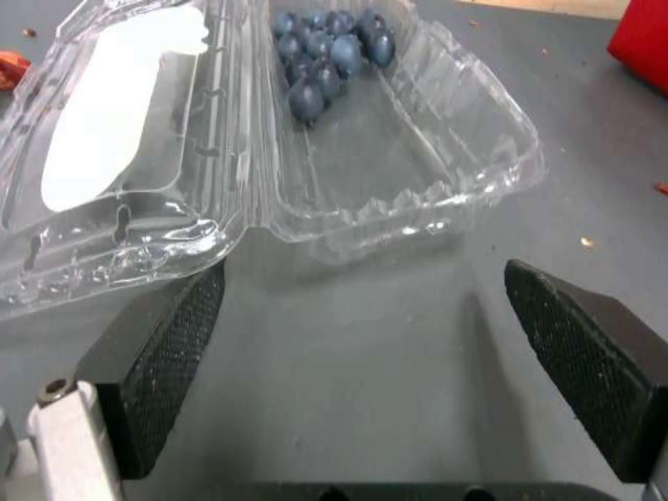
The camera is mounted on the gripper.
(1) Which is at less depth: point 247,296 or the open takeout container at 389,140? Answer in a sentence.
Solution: Between point 247,296 and the open takeout container at 389,140, the one closer to the camera is point 247,296.
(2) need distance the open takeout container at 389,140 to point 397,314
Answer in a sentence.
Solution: The segment joining the open takeout container at 389,140 and point 397,314 has a length of 9.1cm.
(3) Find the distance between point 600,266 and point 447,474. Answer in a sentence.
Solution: The actual distance between point 600,266 and point 447,474 is close to 10.6cm.
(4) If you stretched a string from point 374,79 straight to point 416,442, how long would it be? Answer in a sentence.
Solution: The distance from point 374,79 to point 416,442 is 18.2cm.
